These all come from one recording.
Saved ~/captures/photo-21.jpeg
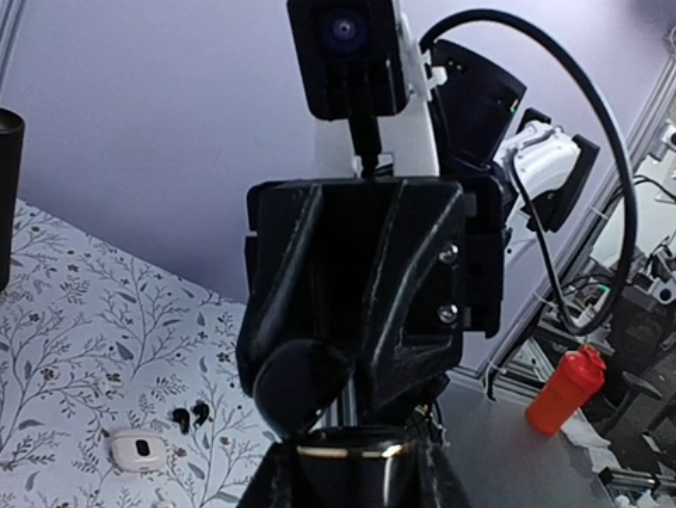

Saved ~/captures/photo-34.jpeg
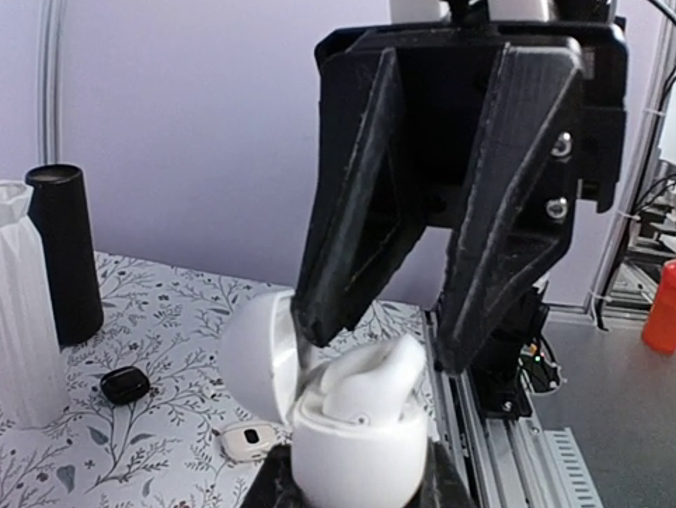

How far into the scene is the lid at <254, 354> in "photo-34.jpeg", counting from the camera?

7.8 cm

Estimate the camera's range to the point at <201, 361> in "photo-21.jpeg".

58.5 cm

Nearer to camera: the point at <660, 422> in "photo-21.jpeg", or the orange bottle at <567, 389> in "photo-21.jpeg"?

the orange bottle at <567, 389> in "photo-21.jpeg"

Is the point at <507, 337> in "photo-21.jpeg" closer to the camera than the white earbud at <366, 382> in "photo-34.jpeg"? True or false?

false

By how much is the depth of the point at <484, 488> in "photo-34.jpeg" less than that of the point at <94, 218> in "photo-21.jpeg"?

31.2 cm

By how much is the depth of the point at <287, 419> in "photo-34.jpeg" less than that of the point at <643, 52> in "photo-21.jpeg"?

55.0 cm

